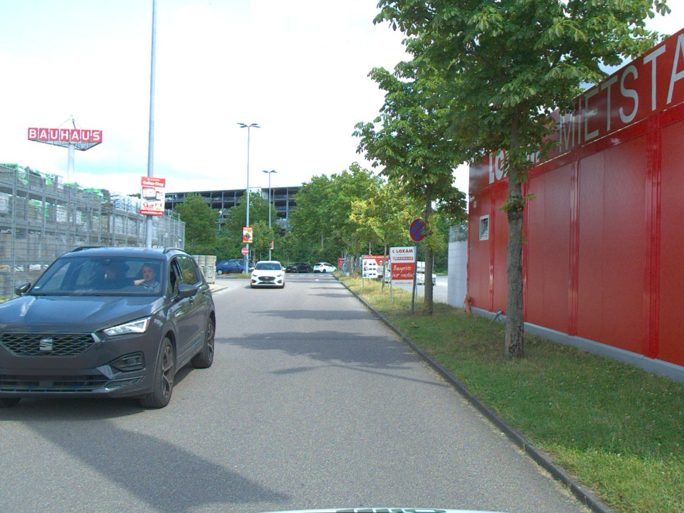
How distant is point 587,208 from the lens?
32.7ft

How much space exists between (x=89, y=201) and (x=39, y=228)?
5596mm

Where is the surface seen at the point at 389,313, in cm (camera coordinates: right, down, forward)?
(128, 148, 1863)

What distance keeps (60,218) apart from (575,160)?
22.1 m

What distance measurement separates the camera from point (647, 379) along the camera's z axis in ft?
23.5

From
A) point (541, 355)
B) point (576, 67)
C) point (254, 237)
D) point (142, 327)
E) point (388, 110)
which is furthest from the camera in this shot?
point (254, 237)

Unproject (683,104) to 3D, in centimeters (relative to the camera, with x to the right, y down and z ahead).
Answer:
(366, -156, 732)

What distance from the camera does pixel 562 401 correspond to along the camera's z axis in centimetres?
678

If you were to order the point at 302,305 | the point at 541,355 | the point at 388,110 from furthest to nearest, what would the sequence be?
1. the point at 302,305
2. the point at 388,110
3. the point at 541,355

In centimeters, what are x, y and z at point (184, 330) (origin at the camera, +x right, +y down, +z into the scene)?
(-185, 83, 816)

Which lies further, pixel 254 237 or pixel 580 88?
pixel 254 237

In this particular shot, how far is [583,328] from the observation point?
1005cm

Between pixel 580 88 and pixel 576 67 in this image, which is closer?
pixel 576 67

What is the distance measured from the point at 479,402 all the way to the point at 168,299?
3.63 metres

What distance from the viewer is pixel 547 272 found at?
1158 centimetres

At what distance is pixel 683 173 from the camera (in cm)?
734

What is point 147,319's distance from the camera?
23.6 feet

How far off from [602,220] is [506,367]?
2425 mm

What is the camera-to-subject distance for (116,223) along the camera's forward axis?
34809mm

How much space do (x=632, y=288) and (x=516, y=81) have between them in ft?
9.39

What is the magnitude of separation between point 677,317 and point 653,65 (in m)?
2.83

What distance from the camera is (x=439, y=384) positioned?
8.78m
